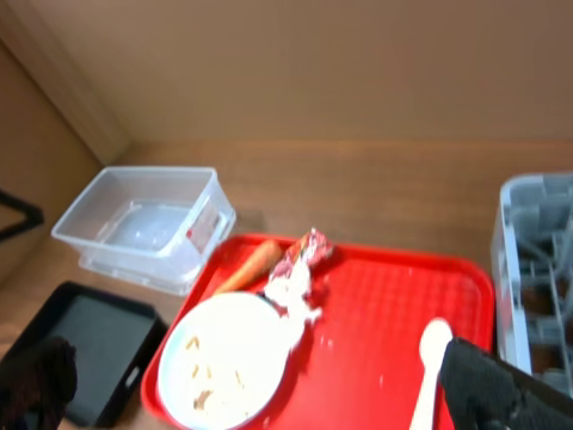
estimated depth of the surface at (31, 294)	75.8 centimeters
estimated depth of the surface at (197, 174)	66.7 centimeters
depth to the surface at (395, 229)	57.8 centimeters
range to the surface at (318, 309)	51.1 centimeters
